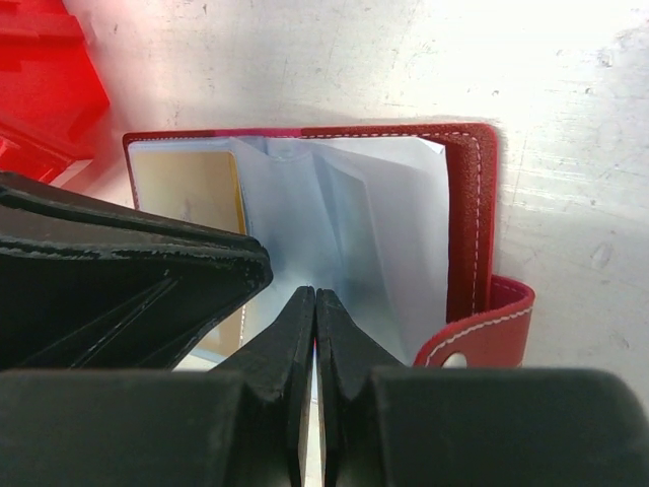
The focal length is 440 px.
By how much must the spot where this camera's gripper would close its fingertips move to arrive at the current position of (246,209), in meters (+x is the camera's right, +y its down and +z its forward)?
(-0.024, -0.030, 0.006)

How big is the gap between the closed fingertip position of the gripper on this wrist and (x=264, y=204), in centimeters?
3.6

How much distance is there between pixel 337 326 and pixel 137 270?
0.179 ft

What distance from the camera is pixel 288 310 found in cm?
11.8

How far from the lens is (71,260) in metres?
0.100

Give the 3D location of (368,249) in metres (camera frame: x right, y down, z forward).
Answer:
(0.013, 0.002, 0.135)

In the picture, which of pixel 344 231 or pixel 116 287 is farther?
pixel 344 231

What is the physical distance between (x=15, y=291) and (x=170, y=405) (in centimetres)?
8.6

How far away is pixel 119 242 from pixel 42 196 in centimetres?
2.2

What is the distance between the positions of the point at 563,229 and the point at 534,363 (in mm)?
40

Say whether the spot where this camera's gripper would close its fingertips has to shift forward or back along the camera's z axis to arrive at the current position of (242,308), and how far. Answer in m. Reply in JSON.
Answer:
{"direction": "forward", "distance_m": 0.027}

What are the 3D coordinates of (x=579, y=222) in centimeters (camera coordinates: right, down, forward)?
(6.2, -0.5, 10.7)

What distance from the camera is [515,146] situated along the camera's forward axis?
109 mm

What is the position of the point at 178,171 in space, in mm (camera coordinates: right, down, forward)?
(-55, -27, 167)

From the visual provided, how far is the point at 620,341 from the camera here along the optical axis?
0.361 feet

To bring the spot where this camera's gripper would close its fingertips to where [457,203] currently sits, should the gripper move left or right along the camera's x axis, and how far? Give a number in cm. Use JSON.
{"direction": "right", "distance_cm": 3.9}

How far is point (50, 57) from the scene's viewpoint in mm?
180

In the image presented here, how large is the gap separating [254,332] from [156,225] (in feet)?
0.220

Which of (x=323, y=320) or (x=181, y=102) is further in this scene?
(x=181, y=102)

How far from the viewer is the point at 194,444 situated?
3.0cm

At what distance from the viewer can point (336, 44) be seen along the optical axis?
0.419 ft

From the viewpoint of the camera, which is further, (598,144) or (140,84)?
(140,84)

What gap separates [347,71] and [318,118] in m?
0.017

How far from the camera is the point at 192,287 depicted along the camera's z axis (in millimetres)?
130

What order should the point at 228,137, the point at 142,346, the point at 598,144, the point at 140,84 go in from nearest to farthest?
the point at 598,144, the point at 142,346, the point at 228,137, the point at 140,84

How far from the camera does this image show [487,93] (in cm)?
10.9

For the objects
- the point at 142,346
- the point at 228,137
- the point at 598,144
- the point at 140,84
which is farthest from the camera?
the point at 140,84
